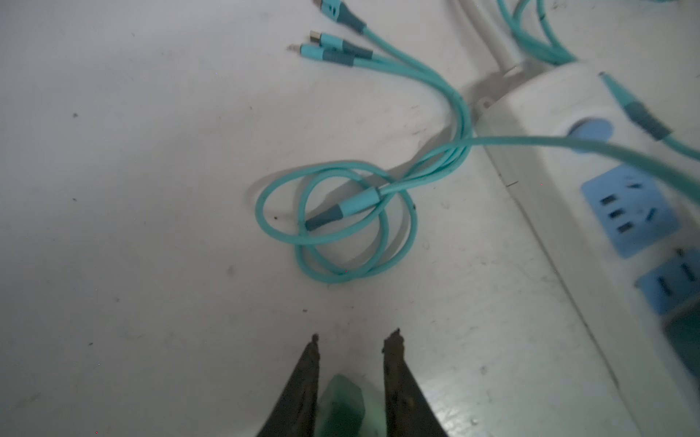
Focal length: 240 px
The spot at 141,118 — depth? Report lengths in cm. Tell me briefly.
Answer:
I'd say 14.2 cm.
The spot at 565,346 — depth? Report lengths in cm. Tell me briefly.
Answer:
I'd say 12.5 cm.
The spot at 125,250 — depth? Report lengths in cm. Tell me briefly.
Answer:
I'd say 12.9 cm.
The spot at 116,157 — depth? Report lengths in cm. Tell me briefly.
Answer:
I'd say 13.7 cm.
The spot at 246,378 — depth? Report lengths in cm. Tell me briefly.
Answer:
I'd say 11.9 cm.
